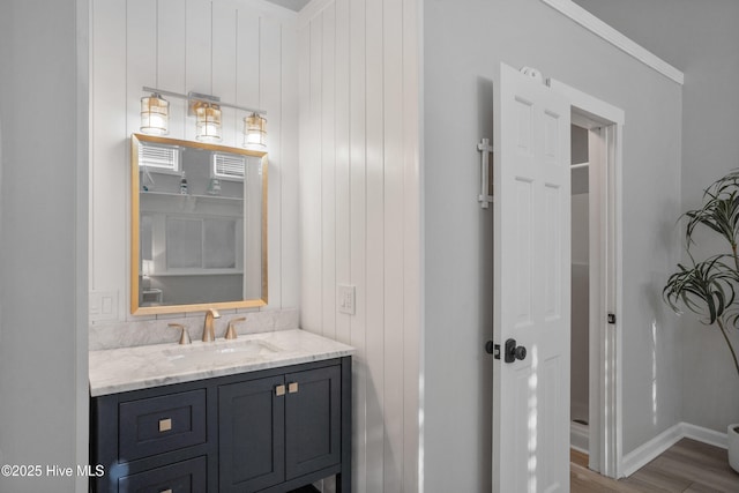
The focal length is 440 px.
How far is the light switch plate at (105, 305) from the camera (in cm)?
192.5
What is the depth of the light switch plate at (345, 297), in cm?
203.7
